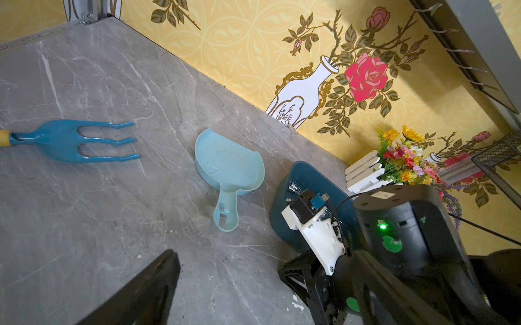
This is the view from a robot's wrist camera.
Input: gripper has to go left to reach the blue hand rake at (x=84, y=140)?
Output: Yes.
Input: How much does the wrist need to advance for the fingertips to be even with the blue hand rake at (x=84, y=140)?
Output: 16.7 centimeters.
